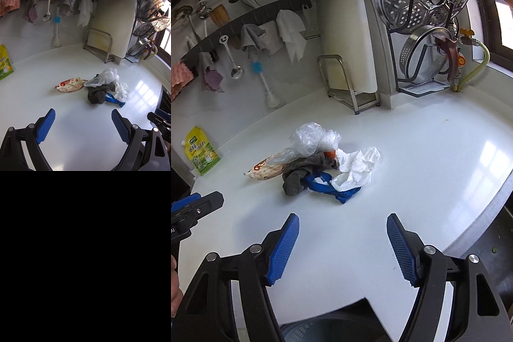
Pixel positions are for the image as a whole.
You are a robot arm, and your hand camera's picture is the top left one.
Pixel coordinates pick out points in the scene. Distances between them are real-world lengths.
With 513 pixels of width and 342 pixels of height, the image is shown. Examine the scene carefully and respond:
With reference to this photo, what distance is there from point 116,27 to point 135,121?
1.361 feet

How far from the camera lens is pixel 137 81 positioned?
0.377 m

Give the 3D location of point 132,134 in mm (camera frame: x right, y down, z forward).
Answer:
(49, 49, 61)

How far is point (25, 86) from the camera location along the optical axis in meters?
0.260

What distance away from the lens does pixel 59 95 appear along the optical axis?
258 millimetres

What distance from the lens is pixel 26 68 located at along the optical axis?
33.4 centimetres

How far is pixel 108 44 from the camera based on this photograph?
366 millimetres

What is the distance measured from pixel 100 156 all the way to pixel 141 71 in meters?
0.551

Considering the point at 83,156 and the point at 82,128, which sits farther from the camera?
the point at 82,128

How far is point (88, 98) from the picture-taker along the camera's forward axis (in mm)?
255

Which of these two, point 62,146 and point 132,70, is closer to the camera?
point 62,146

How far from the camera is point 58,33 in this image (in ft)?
1.206

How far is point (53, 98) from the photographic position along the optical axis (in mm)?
247

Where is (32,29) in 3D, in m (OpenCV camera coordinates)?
(-0.262, -0.283, 0.261)

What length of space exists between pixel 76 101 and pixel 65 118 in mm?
69

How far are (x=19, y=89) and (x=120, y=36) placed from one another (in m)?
0.499

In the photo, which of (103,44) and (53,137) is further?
(103,44)
